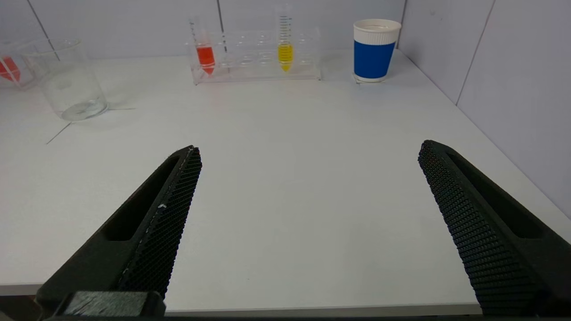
The physical width of the blue-and-white paper cup at (375, 31) comes out to 0.063 metres.
From one end to the other, the blue-and-white paper cup at (375, 31) is roughly 0.106 metres.
